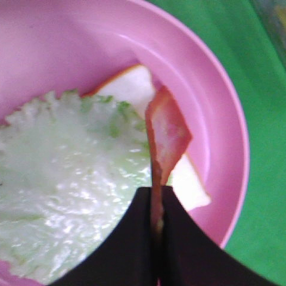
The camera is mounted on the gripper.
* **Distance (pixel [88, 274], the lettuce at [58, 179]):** 11.0 cm
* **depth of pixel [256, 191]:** 25.0 cm
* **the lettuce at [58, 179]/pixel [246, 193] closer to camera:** the lettuce at [58, 179]
